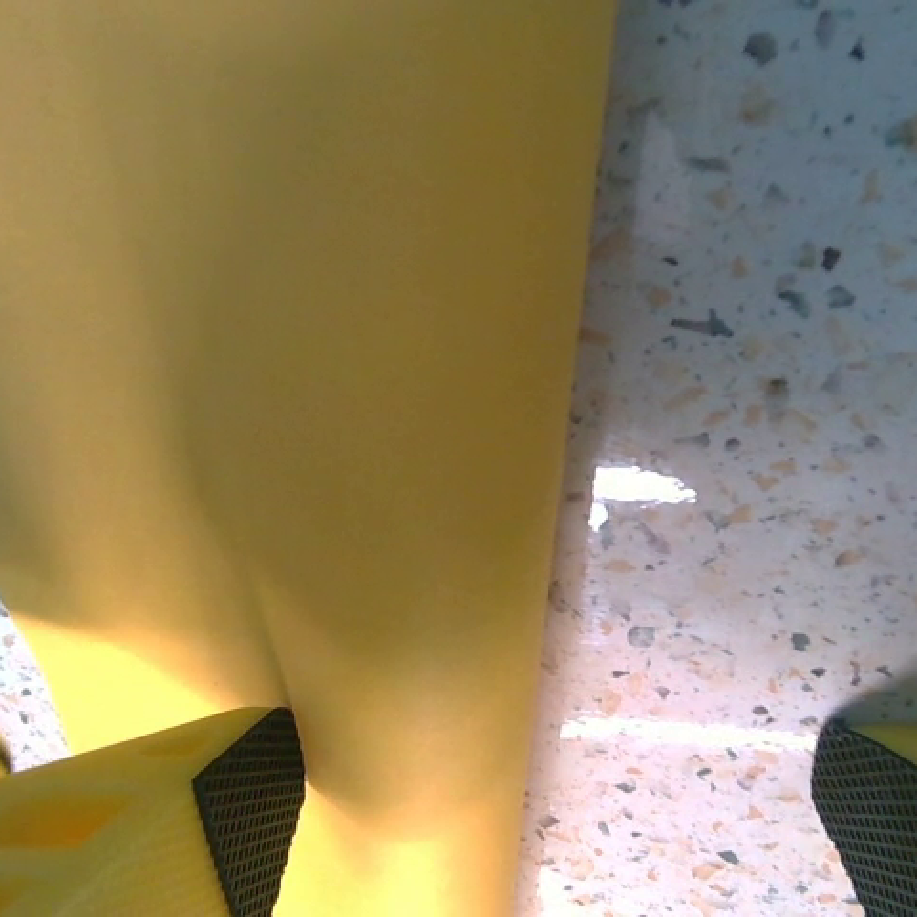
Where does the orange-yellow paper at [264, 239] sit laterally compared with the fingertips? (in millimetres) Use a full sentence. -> The lateral offset of the orange-yellow paper from the gripper fingertips is 30 mm left.
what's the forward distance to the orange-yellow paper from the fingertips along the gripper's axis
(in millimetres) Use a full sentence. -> The approach depth from the fingertips to the orange-yellow paper is about 7 mm.
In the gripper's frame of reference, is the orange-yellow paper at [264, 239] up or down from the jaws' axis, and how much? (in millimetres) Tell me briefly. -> It's 60 mm up in the gripper's frame.
